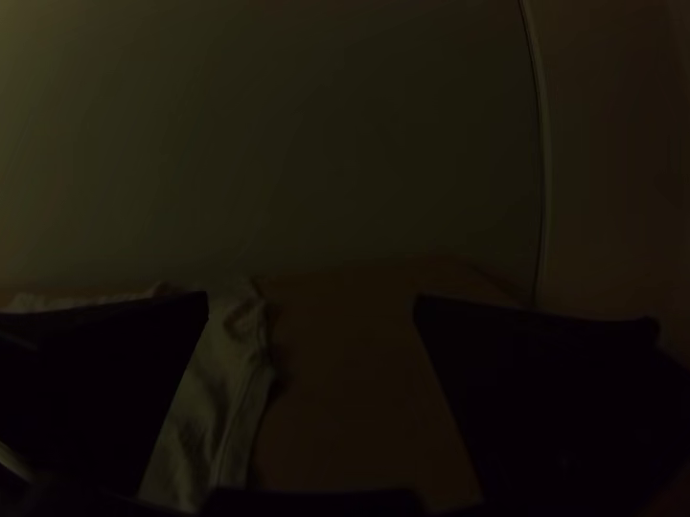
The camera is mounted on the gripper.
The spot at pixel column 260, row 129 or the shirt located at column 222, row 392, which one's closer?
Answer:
the shirt located at column 222, row 392
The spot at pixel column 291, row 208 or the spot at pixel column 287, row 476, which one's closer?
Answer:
the spot at pixel column 287, row 476
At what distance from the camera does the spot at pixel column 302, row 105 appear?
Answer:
approximately 51.1 centimeters
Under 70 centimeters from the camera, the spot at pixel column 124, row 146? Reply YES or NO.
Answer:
YES
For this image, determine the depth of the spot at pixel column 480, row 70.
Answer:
approximately 53.1 centimeters
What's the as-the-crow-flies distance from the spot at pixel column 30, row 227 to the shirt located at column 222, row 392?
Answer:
approximately 66.2 centimeters
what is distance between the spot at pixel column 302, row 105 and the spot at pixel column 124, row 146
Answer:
approximately 34.3 centimeters
